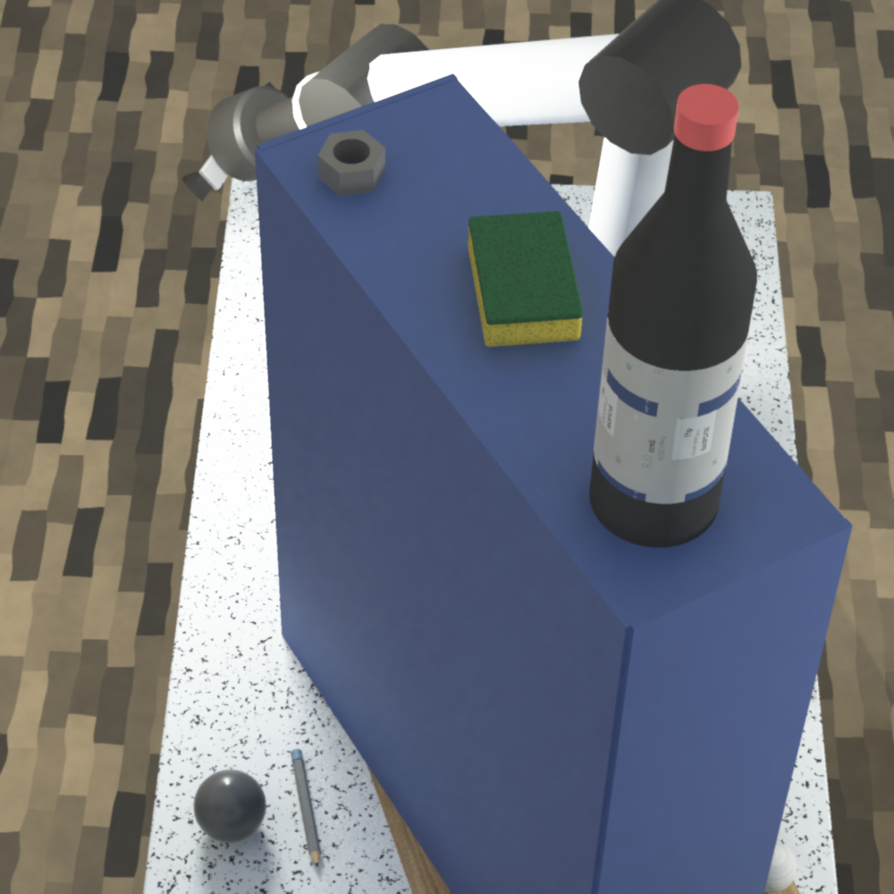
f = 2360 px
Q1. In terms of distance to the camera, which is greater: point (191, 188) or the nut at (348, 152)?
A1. point (191, 188)

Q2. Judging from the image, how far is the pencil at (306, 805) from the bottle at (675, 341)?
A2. 76 cm

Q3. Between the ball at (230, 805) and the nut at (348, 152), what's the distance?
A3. 54 cm

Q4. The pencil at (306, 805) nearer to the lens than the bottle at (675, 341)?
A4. no

